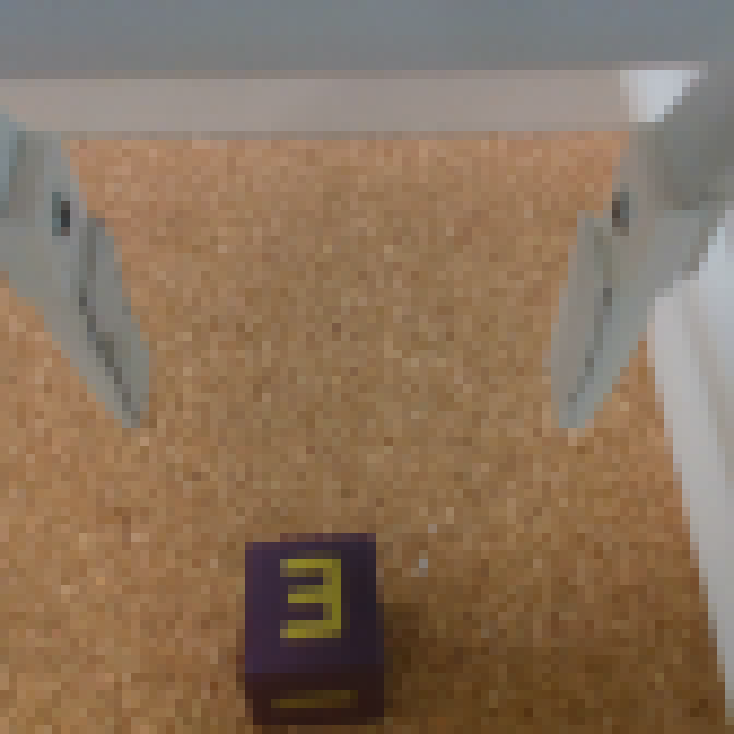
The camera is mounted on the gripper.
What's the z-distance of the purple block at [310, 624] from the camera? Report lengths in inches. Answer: Somewhere near 8.8 in.
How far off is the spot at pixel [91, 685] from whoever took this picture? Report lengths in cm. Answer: Approximately 24.8 cm.
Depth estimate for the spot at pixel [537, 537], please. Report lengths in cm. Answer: Estimated at 27.7 cm.
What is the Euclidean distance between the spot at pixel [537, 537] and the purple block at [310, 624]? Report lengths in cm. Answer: It's about 8.5 cm.
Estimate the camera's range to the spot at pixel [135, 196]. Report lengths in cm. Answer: It's 37.7 cm away.
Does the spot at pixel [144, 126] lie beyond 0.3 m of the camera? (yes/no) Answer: Yes.
